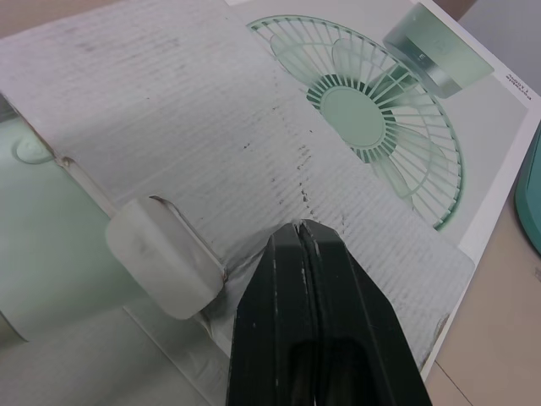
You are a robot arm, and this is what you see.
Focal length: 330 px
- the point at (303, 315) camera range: 62 mm
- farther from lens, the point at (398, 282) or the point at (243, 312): the point at (398, 282)
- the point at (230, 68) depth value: 126 mm
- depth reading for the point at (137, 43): 118 mm
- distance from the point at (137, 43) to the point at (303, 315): 111 mm
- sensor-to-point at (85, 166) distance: 91 mm
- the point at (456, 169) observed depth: 148 mm
